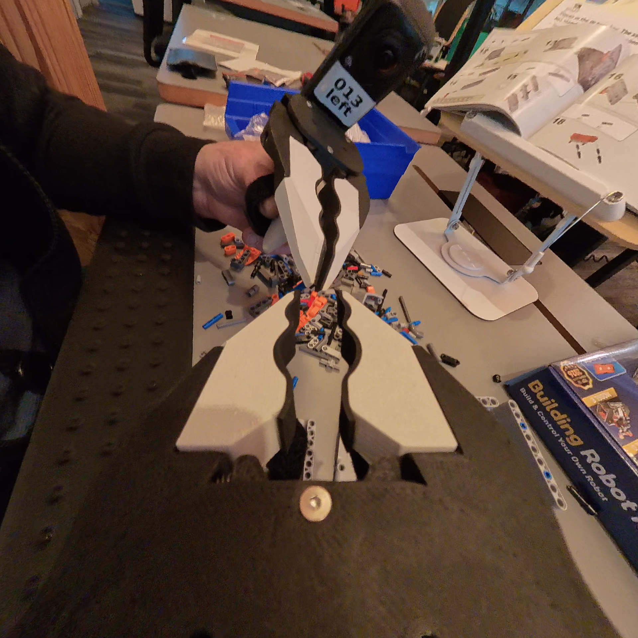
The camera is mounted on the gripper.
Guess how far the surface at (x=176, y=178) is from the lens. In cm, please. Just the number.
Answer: 25.3
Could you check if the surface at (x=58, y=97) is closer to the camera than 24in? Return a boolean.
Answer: True
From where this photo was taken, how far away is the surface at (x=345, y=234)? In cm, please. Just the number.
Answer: 17.0
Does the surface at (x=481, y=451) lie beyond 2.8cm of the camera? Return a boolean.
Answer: True
